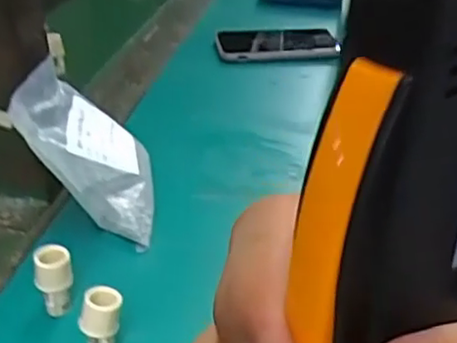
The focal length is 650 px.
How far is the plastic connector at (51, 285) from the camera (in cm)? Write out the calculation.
Edge pixels: (52, 243), (55, 317)
Real size ≈ 4.3 cm
Size in pixels = √((55 - 52)² + (317 - 243)²) = 74 px
Distance = focal length · real size / size in pixels = 650 · 4.3 / 74 = 37.8 cm
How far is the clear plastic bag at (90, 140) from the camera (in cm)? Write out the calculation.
Edge pixels: (14, 91), (152, 229)
Real size ≈ 13.6 cm
Size in pixels = √((152 - 14)² + (229 - 91)²) = 195 px
Distance = focal length · real size / size in pixels = 650 · 13.6 / 195 = 45.3 cm
